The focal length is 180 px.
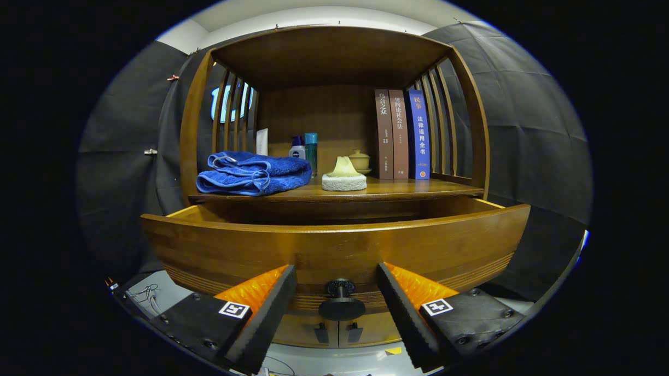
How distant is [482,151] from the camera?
0.226 meters

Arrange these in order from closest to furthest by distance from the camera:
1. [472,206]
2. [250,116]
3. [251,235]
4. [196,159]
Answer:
[251,235] → [472,206] → [196,159] → [250,116]

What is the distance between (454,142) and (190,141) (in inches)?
20.86

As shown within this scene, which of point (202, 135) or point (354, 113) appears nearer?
point (354, 113)

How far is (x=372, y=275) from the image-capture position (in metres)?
0.144

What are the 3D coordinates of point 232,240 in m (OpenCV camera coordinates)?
(-0.094, 0.054, 0.139)

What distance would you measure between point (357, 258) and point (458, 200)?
245mm

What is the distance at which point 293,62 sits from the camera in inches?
13.73

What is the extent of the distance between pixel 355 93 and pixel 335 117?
129 millimetres

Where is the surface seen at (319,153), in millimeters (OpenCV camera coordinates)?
(-48, -129, 569)

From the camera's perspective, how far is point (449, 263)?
0.480ft

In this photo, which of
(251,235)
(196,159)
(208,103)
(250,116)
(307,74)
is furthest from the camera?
(208,103)

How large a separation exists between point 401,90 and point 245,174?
0.429 metres

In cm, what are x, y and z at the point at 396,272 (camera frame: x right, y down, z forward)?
(4.7, 7.5, 11.7)

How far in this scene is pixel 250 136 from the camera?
50.1 cm

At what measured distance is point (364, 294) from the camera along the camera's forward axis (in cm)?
14.6

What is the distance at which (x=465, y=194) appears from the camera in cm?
24.2

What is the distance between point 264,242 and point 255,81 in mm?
564

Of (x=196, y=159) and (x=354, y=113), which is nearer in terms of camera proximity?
(x=196, y=159)

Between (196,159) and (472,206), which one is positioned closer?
(472,206)

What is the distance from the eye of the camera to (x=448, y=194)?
239 millimetres

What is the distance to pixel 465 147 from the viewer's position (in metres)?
0.729

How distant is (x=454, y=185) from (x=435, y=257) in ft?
0.705
